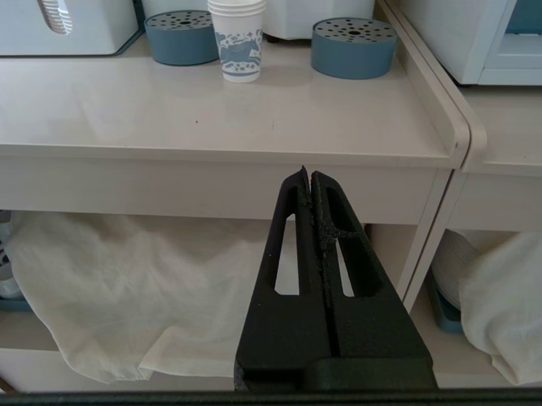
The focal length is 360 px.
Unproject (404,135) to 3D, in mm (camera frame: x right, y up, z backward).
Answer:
(143, 73, -390)

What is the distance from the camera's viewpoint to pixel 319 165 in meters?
0.375

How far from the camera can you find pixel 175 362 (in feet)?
2.308

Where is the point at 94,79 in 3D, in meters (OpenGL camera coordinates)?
(-0.244, 0.170, -0.513)

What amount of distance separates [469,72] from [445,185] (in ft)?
0.526

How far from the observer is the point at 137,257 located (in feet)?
2.218

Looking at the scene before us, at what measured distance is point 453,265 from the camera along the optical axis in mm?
700

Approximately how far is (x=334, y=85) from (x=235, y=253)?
1.072ft

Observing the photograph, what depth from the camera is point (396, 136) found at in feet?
1.275

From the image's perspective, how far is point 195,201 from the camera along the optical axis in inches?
16.80

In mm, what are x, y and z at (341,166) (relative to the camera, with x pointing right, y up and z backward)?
(73, 38, -377)

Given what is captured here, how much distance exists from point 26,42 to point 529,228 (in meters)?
0.738

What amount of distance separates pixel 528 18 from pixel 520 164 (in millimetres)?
236

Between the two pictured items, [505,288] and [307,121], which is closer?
[307,121]

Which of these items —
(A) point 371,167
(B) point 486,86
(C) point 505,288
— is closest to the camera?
(A) point 371,167

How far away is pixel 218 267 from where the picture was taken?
25.82 inches

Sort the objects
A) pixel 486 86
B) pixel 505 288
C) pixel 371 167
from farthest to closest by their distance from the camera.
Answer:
pixel 505 288 > pixel 486 86 > pixel 371 167

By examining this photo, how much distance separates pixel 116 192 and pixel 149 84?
163 mm

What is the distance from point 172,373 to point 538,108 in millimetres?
725

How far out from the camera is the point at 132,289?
0.705m

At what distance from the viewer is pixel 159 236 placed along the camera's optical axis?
2.177 ft

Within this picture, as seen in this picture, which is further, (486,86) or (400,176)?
(486,86)
